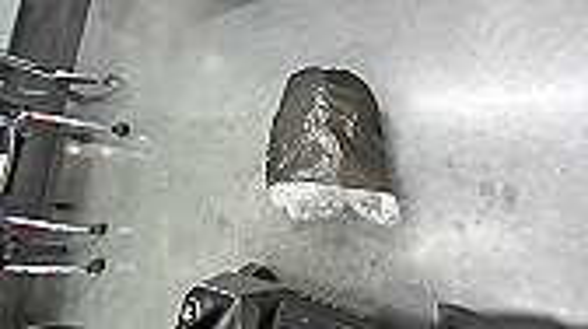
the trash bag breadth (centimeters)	25.5
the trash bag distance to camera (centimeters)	65.1
